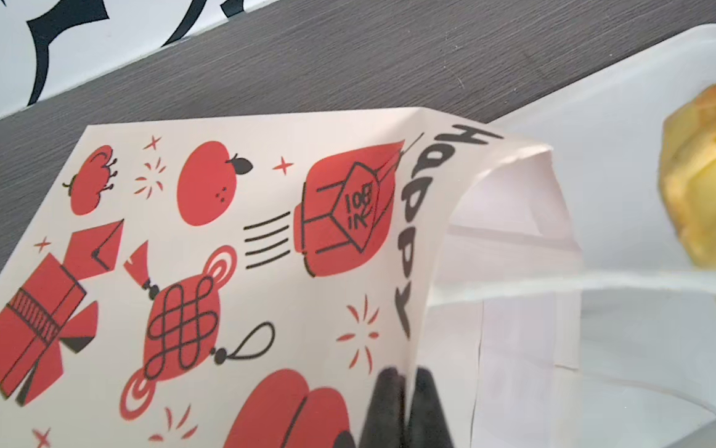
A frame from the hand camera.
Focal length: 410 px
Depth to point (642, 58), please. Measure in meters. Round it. Approximately 0.30 m.
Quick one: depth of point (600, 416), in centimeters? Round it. Approximately 24 cm.
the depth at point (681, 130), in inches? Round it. Approximately 5 in.
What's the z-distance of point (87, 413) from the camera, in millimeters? Approximately 198 mm.
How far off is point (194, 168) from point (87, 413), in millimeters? Approximately 107 mm.
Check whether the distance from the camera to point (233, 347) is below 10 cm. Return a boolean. False
